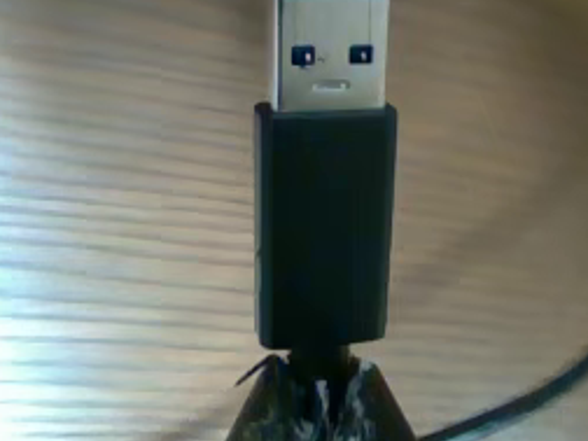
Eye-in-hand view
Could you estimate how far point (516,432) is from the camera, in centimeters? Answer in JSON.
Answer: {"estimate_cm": 23.5}
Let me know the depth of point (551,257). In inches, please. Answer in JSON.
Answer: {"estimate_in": 8.4}
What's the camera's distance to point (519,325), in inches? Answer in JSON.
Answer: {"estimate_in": 8.6}
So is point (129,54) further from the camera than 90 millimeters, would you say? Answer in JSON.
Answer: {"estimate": true}
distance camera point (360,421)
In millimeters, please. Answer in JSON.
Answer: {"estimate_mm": 79}
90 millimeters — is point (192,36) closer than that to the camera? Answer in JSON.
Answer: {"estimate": false}
